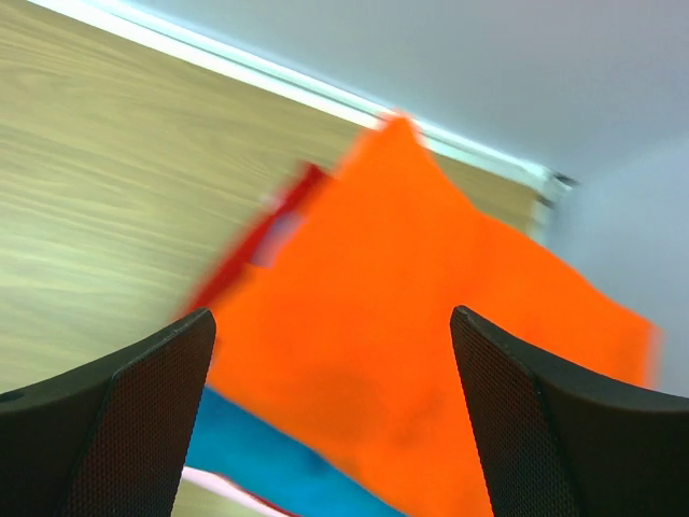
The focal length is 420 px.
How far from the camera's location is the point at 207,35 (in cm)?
37.8

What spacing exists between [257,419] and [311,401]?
3.4 cm

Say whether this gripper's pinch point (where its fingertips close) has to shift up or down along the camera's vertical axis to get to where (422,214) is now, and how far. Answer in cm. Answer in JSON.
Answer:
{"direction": "up", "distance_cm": 4.8}

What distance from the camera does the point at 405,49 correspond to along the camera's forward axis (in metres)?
0.331

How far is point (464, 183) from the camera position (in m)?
0.416

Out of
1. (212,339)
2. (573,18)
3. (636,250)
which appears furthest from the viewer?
(636,250)

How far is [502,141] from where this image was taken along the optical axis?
1.378 feet

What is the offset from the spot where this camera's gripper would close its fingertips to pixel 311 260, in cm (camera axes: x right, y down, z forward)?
(-1.4, -2.0, 9.2)

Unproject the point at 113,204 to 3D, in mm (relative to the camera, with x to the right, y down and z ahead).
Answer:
(-194, -47, 348)

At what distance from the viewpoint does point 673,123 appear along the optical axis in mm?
325

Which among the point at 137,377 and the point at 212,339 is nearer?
the point at 137,377

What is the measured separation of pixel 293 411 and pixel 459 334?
0.398 feet

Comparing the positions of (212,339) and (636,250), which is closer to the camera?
(212,339)

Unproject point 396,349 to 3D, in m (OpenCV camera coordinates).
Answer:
(0.028, 0.051, 0.243)

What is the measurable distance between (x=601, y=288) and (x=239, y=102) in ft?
1.212

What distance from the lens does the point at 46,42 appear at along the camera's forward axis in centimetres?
35.2

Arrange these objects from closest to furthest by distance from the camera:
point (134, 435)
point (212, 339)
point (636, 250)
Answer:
point (134, 435), point (212, 339), point (636, 250)

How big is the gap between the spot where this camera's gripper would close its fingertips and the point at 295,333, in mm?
88

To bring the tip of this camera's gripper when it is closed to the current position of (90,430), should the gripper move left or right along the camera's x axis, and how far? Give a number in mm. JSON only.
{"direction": "left", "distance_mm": 42}

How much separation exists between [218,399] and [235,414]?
0.013 metres

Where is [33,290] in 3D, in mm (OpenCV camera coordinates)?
(-247, 23, 329)

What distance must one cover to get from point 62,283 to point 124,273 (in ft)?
0.152

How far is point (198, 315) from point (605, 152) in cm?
39.9

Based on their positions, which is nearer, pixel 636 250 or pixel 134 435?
pixel 134 435

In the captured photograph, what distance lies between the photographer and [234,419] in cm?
23.2

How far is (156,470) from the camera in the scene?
0.104 meters

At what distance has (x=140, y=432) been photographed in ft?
0.314
